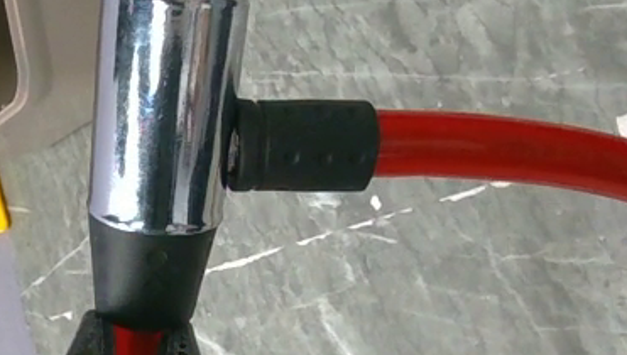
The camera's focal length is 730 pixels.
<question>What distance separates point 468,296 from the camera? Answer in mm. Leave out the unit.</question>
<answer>358</answer>
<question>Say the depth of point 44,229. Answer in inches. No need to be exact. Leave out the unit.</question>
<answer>25</answer>
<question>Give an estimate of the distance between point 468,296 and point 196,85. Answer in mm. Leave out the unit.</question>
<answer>268</answer>
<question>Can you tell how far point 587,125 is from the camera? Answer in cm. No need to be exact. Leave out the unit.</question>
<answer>32</answer>
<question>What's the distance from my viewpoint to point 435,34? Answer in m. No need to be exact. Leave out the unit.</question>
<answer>0.36</answer>
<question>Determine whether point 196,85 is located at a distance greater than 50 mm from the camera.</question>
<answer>yes</answer>
